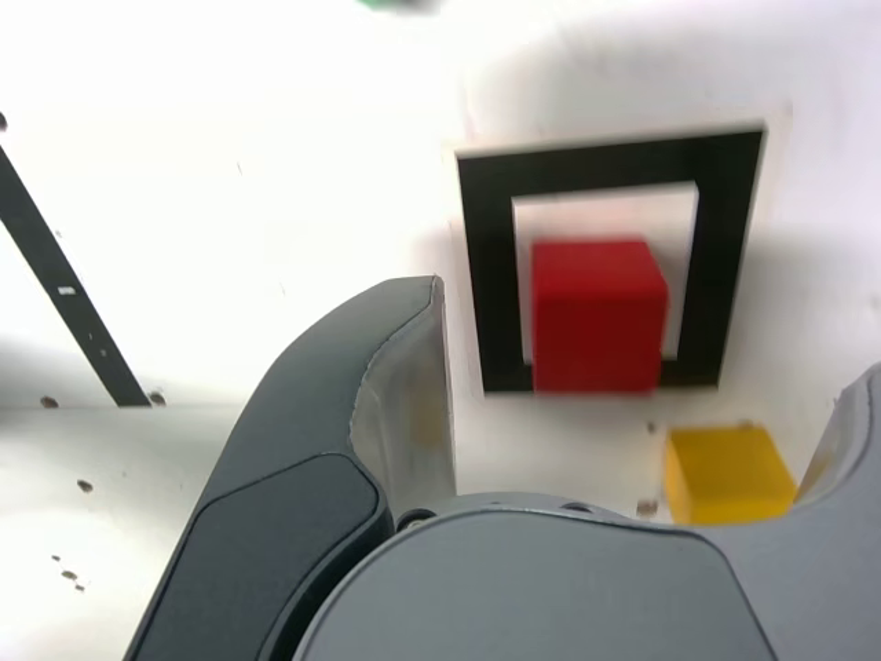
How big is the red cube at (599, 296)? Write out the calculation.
Actual span ≈ 5.2 cm
Edge pixels: (599, 241), (599, 391)
Apparent span = 391 - 241 = 150 px
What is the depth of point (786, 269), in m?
0.190
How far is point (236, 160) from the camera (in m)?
0.193
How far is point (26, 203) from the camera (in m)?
0.214
